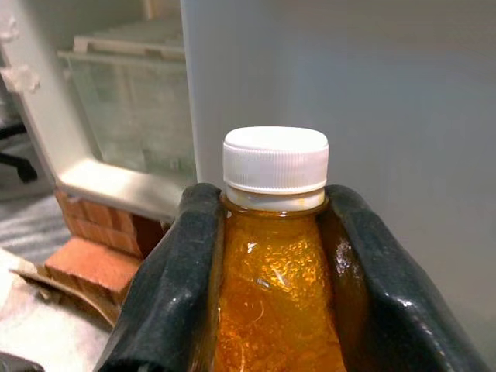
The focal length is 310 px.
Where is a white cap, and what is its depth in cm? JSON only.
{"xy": [275, 159], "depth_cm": 7.1}
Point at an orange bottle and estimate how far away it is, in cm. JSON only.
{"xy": [275, 301], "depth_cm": 7.5}
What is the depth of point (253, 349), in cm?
7.7
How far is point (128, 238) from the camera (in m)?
0.675
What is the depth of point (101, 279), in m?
0.657
